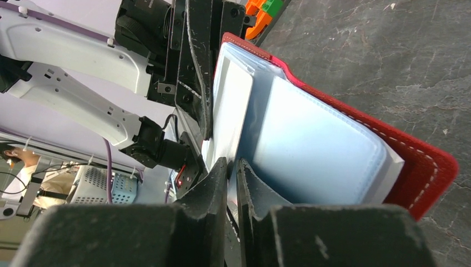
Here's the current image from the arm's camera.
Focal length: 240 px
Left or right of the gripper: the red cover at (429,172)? Right
